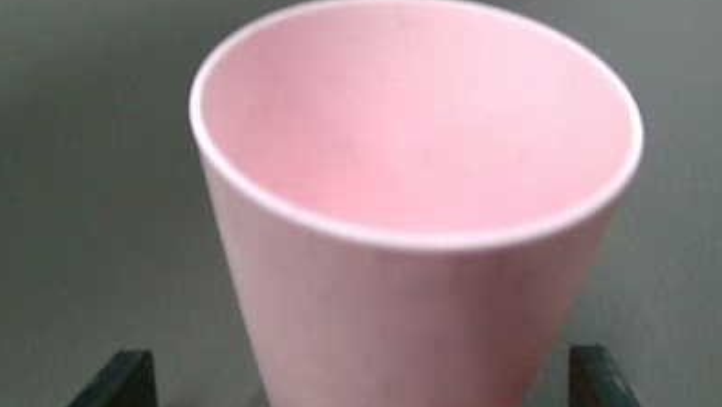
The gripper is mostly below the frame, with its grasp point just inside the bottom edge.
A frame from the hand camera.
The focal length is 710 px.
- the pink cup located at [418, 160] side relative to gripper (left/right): Right.
